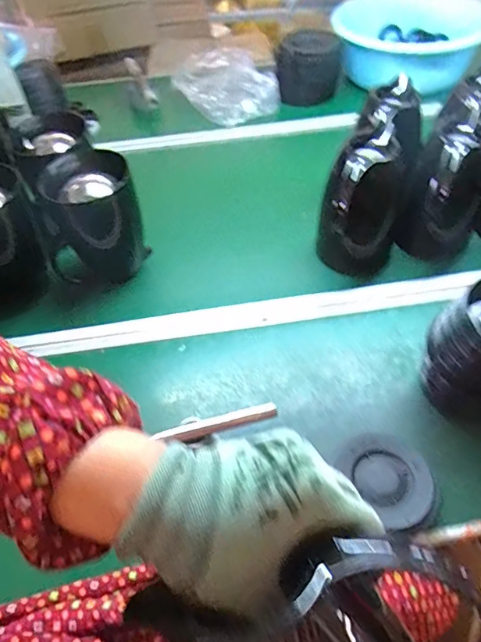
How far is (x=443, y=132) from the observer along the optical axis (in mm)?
726

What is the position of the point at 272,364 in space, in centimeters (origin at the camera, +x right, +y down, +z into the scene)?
(4.6, 6.1, 68.0)

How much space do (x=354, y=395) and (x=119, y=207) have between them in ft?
1.502

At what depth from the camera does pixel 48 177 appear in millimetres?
723

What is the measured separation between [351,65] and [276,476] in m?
1.187

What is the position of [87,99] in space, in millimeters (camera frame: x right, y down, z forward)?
(-370, -537, 1165)

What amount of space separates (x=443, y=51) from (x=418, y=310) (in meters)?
0.794

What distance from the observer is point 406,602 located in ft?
1.342

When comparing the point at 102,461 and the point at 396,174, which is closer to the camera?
the point at 102,461

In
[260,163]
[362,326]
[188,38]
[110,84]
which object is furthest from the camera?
[188,38]

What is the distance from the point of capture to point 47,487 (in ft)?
0.771

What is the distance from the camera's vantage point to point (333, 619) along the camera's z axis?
35.4 cm

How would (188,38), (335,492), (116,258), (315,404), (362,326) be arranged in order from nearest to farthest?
(335,492) < (315,404) < (362,326) < (116,258) < (188,38)

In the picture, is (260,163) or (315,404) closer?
(315,404)

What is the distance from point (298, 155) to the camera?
1076 millimetres

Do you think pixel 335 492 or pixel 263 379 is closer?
pixel 335 492

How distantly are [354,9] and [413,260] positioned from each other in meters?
0.792

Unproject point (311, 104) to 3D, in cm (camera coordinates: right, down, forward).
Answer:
(18.0, -54.5, 120.9)

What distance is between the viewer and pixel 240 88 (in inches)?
44.41

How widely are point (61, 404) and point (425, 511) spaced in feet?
1.418

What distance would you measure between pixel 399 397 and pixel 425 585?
0.835 ft

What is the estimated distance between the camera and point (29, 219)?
74.2cm

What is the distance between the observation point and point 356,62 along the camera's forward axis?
116.0 cm
